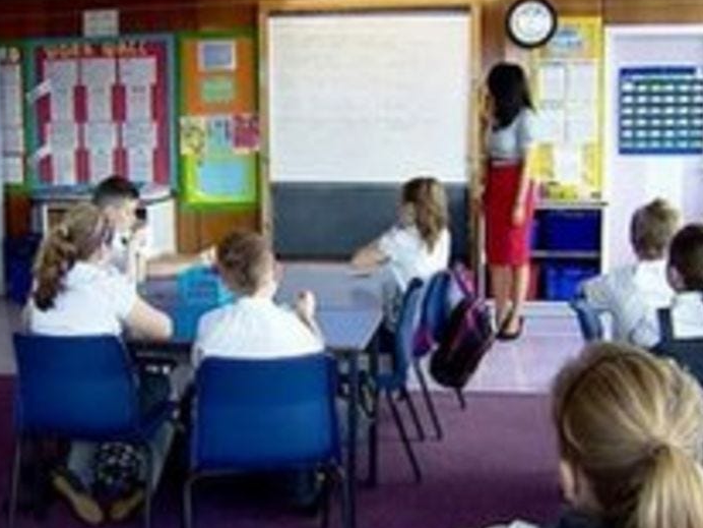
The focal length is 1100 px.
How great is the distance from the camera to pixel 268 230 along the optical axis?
316 inches

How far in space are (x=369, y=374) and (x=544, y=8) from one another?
447cm

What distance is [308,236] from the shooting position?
26.2ft

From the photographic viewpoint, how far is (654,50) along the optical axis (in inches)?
305

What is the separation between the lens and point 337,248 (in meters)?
7.97

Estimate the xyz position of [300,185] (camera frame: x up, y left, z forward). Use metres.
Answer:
(0.56, 0.37, 7.96)

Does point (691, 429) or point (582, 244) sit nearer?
point (691, 429)

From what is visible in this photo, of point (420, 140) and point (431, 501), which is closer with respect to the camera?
point (431, 501)

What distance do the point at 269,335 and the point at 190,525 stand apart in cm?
67

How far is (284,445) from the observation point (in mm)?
3089

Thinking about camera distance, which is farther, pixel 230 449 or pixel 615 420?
pixel 230 449

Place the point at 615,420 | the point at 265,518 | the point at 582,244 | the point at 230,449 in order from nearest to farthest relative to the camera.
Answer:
the point at 615,420 < the point at 230,449 < the point at 265,518 < the point at 582,244

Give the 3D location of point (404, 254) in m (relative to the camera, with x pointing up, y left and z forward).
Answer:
(0.04, -0.22, 4.55)

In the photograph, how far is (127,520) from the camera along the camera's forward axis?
368 cm

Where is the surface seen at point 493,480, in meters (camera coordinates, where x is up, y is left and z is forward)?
(-0.80, -0.52, 4.12)

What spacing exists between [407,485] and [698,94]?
4701 mm

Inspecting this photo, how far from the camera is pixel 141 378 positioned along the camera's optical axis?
11.8 feet

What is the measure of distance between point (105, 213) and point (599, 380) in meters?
2.78

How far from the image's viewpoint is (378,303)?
3.98 metres

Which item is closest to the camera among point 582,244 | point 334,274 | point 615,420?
point 615,420

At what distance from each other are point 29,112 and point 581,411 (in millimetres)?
7748

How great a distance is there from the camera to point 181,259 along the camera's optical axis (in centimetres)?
470

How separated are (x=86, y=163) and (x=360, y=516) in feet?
17.6
